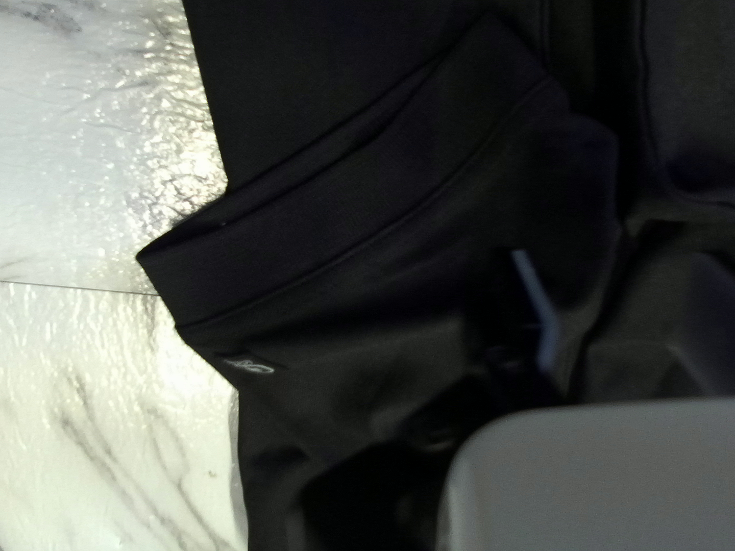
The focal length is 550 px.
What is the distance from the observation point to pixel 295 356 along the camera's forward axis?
0.663 ft

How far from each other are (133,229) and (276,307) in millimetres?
67

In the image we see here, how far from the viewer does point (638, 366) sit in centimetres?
21.3

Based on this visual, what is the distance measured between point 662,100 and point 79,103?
19.3 cm

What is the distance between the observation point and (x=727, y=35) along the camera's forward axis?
0.17 metres

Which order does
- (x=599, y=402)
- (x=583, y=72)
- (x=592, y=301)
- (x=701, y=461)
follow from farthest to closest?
(x=599, y=402), (x=592, y=301), (x=583, y=72), (x=701, y=461)

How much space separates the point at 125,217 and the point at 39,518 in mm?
190

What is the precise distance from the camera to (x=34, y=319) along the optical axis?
23.7 centimetres

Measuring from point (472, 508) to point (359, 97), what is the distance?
144 millimetres

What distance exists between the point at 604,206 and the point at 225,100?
0.430 ft

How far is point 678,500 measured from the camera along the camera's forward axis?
6.3cm

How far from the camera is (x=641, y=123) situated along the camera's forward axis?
6.74 inches

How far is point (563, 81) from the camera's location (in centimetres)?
17.5

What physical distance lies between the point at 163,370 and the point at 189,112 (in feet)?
0.37

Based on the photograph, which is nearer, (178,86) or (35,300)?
(178,86)

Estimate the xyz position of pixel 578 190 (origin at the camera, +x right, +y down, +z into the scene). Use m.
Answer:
(0.069, -0.028, 0.180)

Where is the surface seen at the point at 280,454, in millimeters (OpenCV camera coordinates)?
(-38, 78, 237)

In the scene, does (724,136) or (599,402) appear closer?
(724,136)

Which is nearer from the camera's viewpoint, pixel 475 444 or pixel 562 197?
pixel 475 444

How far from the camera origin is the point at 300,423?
22.4 centimetres

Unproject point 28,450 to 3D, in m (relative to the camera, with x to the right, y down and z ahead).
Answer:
(-0.166, 0.086, 0.271)

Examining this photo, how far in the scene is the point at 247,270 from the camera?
0.20 m

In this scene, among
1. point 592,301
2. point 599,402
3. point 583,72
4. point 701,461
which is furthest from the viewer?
point 599,402
